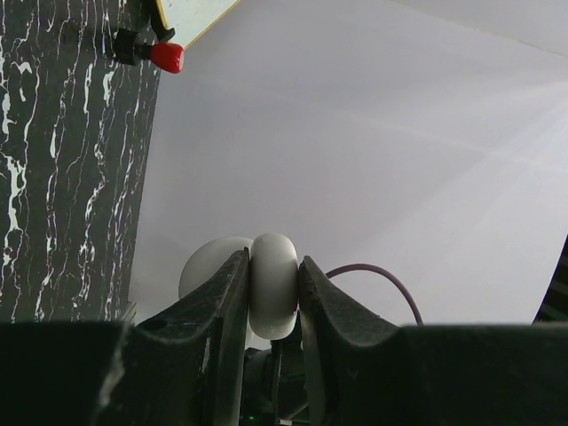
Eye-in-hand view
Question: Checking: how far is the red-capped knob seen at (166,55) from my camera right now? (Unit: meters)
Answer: Estimated at 0.427 meters.

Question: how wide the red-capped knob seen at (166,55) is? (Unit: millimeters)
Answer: 41 millimeters, roughly.

